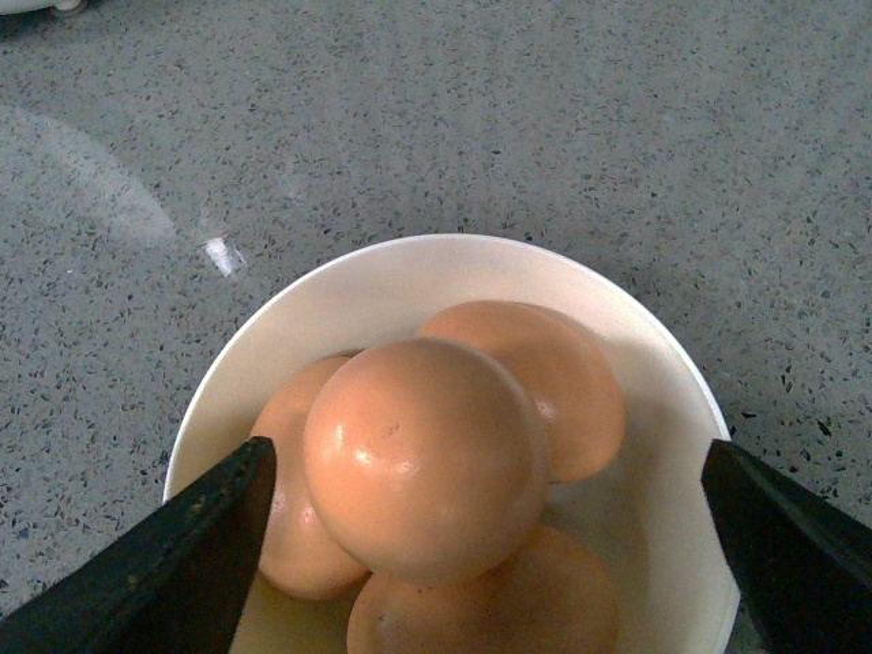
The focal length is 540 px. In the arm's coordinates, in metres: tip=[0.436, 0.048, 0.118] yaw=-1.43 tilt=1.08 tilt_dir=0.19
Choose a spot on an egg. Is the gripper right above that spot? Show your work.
Egg: pixel (425, 450)
Going straight down, the gripper lands at: (479, 455)
Offset right in the image ≈ -0.008 m
Offset up in the image ≈ -0.006 m
Image right, in the arm's axes = (cos(yaw), sin(yaw)) = (cos(-1.43), sin(-1.43)) = (0.140, -0.990)
Image up, in the arm's axes = (-sin(yaw), cos(yaw)) = (0.990, 0.140)
Move = offset right × image right + offset up × image up = -0.008 × (0.140, -0.990) + (-0.006) × (0.990, 0.140) = (-0.007, 0.007) m
New position = tip + move = (0.436, 0.048) + (-0.007, 0.007) = (0.429, 0.055) m
Distance to move = √((-0.007)² + 0.007²) = 0.010 m
Lined up (within 0.02 m)? 0.010 < 0.02, so yes
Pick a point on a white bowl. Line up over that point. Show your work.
White bowl: pixel (425, 278)
Going straight down, the gripper lands at: (479, 455)
Offset right in the image ≈ -0.012 m
Offset up in the image ≈ 0.051 m
Image right, in the arm's axes = (cos(yaw), sin(yaw)) = (cos(-1.43), sin(-1.43)) = (0.140, -0.990)
Image up, in the arm's axes = (-sin(yaw), cos(yaw)) = (0.990, 0.140)
Move = offset right × image right + offset up × image up = -0.012 × (0.140, -0.990) + 0.051 × (0.990, 0.140) = (0.049, 0.019) m
New position = tip + move = (0.436, 0.048) + (0.049, 0.019) = (0.485, 0.067) m
Distance to move = √(0.049² + 0.019²) = 0.053 m
Already lined up (within 0.02 m)? 0.053 ≥ 0.02, so no
